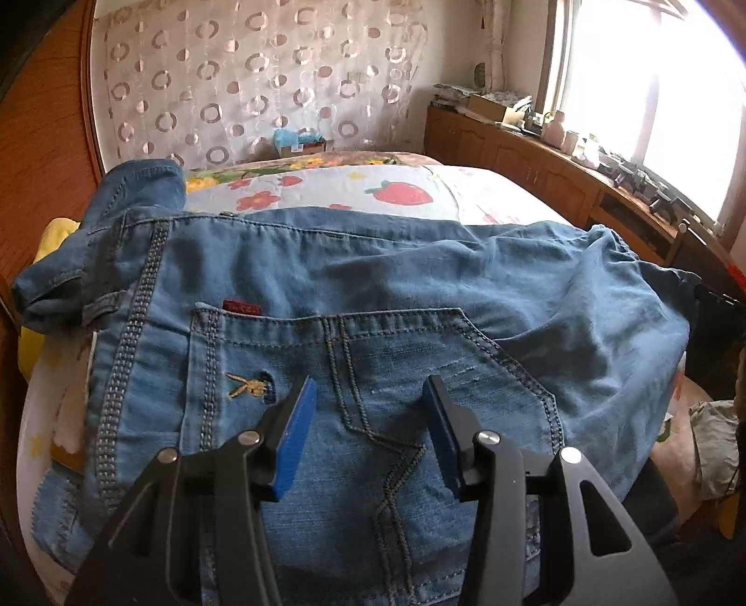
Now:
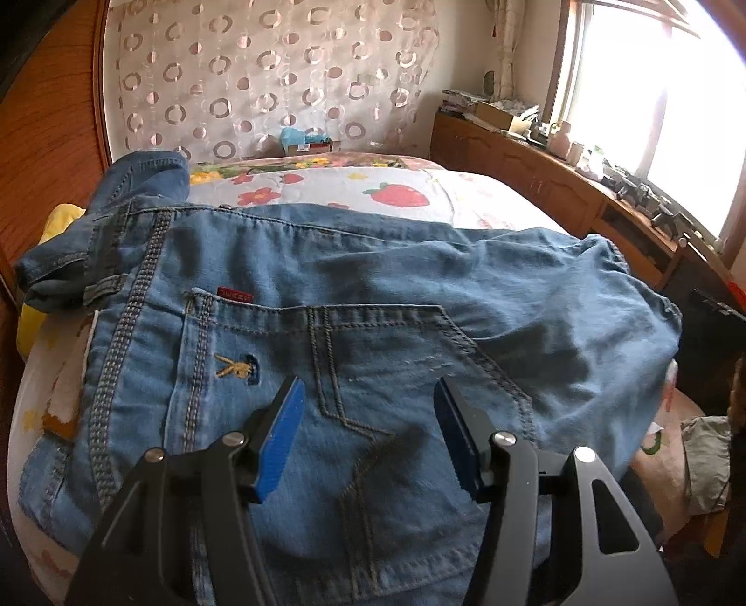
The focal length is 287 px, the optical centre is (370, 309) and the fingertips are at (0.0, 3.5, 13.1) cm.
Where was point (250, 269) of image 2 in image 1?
[256, 278]
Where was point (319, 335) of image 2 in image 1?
[336, 346]
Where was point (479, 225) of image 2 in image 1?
[485, 221]
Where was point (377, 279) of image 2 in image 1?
[392, 283]
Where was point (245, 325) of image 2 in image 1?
[256, 339]
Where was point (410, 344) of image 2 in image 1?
[431, 350]
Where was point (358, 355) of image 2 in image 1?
[379, 365]
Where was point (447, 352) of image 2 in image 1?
[470, 355]
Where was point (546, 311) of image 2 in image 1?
[564, 307]
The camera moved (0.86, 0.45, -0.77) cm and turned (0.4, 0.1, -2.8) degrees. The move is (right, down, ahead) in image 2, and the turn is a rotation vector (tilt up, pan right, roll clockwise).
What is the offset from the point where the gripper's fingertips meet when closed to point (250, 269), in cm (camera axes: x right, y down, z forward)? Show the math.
Same point in image 1: (256, 278)
Lens distortion: small
Corrected for the turn = (256, 278) rotated by (-0.4, -0.1, 2.8) degrees = (257, 274)
Parallax in x = 257 - 250 = 7 px, too small to triangulate
Estimated depth ≈ 15.3 cm
Right of the camera ≈ -6.9 cm
Down from the camera ≈ -2.3 cm
From the fingertips = (right, down, depth) - fingertips = (-6.9, -2.3, 15.3) - (0.0, 3.5, 13.1) = (-6.9, -5.8, 2.2) cm
Is that point where the fingertips would close? no
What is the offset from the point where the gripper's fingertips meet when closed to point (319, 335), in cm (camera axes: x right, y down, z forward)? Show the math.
Same point in image 1: (336, 346)
Lens distortion: small
Corrected for the turn = (336, 346) rotated by (-0.4, -0.1, 2.8) degrees = (334, 346)
Parallax in x = 334 - 319 = 15 px
Pixels from centre = 334 - 370 = -36 px
Depth = (focal length * move right - pixels from centre * move ahead) / parallax = (287 * 0.86 - (-36) * (-0.77)) / 15 = (246.82 - 27.72) / 15 = 219.1 / 15 = 14.6 cm
Right of the camera = (x - centre x) * depth / focal length = (319 - 370) * 14.6 / 287 = -2.6 cm
Down from the camera = (y - centre y) * depth / focal length = (335 - 309) * 14.6 / 287 = 1.3 cm
From the fingertips = (right, down, depth) - fingertips = (-2.6, 1.3, 14.6) - (0.0, 3.5, 13.1) = (-2.6, -2.2, 1.5) cm
Is that point where the fingertips would close? no
